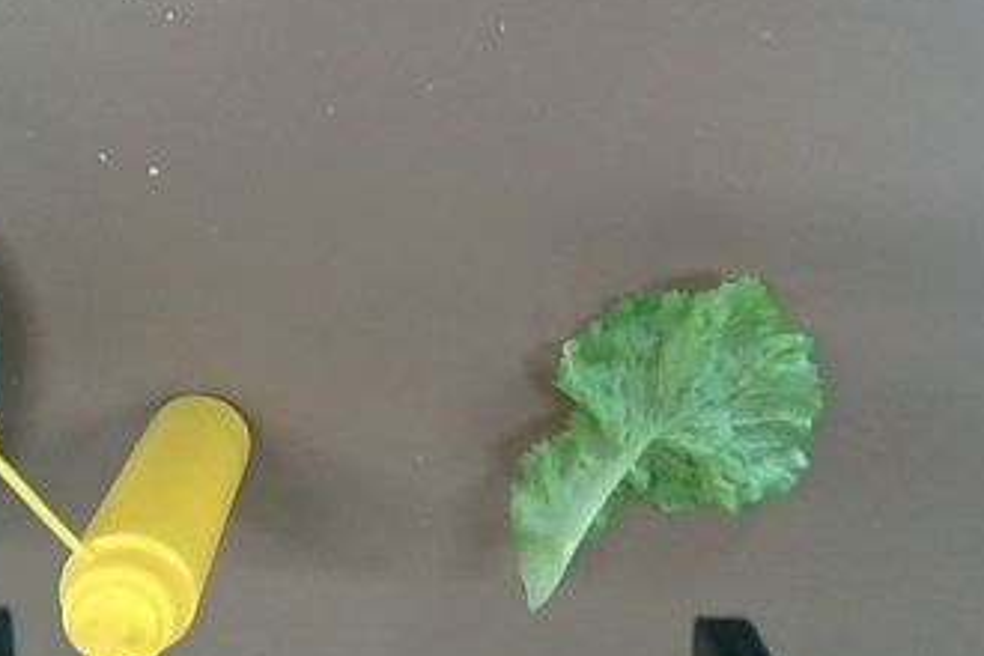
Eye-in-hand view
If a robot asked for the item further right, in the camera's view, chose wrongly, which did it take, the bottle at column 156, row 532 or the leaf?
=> the bottle
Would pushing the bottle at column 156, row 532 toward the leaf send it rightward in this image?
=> yes
